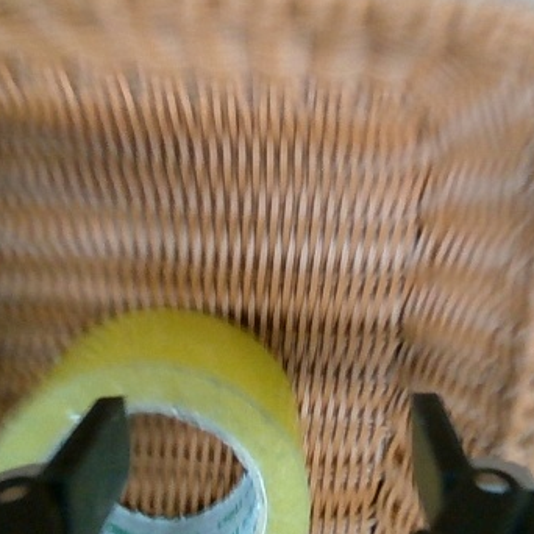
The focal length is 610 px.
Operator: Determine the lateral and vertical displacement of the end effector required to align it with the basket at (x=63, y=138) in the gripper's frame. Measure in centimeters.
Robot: left 8 centimeters, up 7 centimeters
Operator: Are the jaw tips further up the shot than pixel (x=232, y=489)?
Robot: yes
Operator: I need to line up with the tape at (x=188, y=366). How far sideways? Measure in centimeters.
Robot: left 3 centimeters
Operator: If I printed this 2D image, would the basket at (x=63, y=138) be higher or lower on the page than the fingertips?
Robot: higher
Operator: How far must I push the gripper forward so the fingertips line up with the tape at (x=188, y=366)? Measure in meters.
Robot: about 0.03 meters
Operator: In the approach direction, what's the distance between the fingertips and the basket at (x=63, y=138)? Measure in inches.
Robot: about 3 inches
